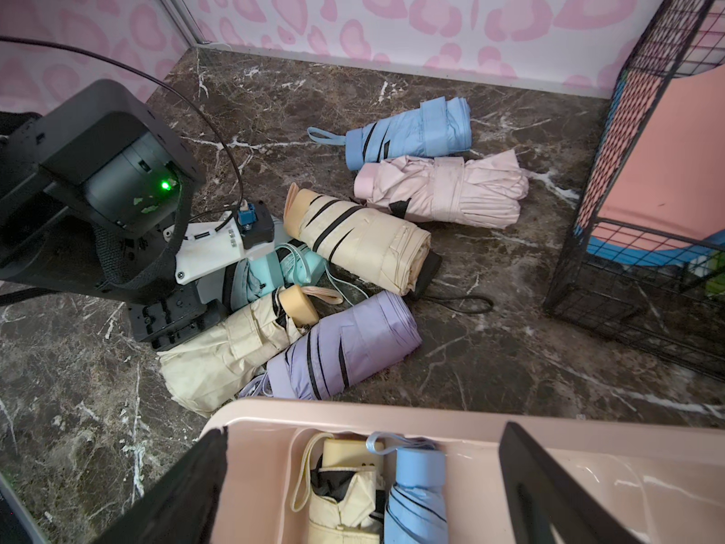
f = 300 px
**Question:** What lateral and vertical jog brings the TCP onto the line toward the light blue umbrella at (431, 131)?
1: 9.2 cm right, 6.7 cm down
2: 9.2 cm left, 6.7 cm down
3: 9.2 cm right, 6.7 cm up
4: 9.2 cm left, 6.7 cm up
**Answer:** 3

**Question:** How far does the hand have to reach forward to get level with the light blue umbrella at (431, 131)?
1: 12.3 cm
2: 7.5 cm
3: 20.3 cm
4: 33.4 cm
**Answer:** 4

